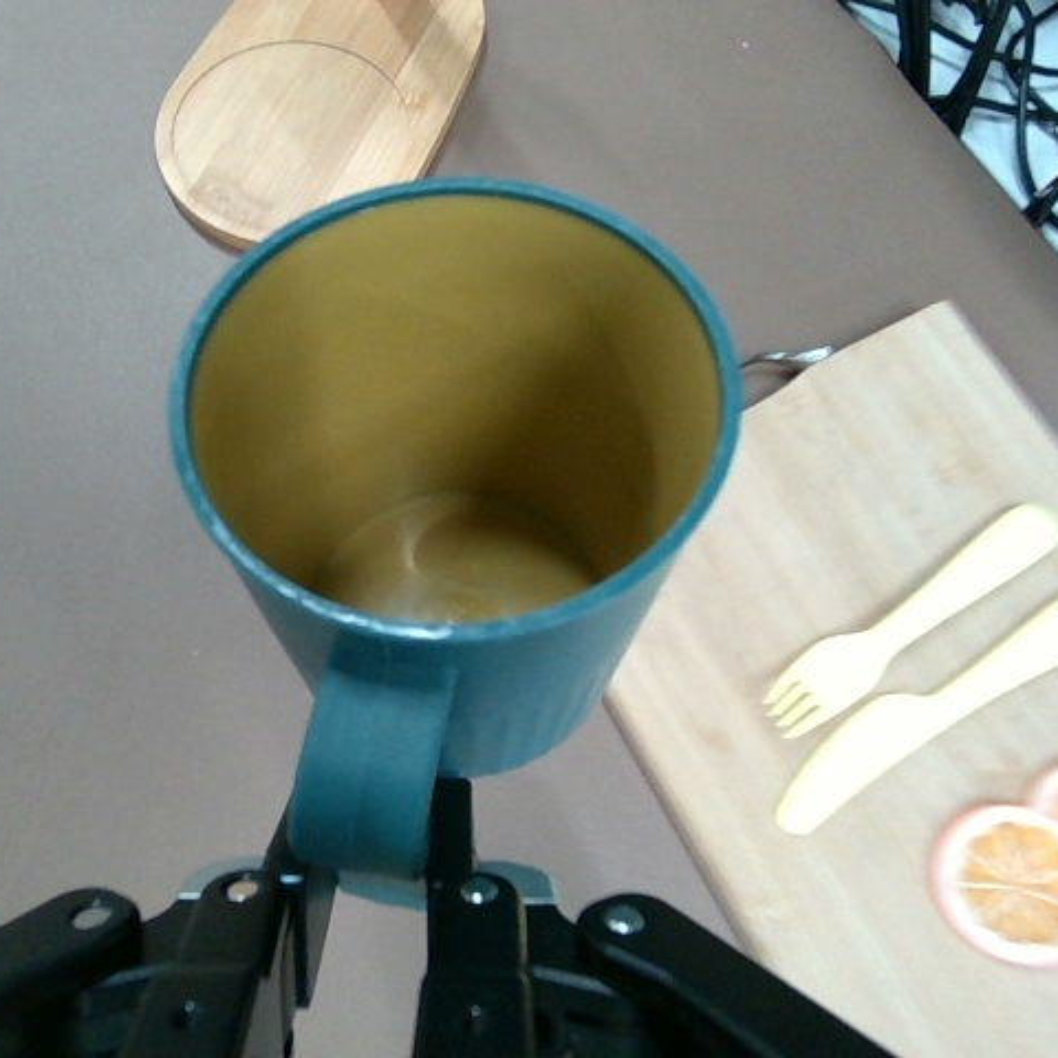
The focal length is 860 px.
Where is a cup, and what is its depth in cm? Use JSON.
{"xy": [455, 408], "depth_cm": 18.3}
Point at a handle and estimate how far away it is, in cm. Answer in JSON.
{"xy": [1023, 534], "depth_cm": 36.6}
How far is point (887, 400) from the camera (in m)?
0.390
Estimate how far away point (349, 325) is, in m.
0.153
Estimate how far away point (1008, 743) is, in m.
0.344
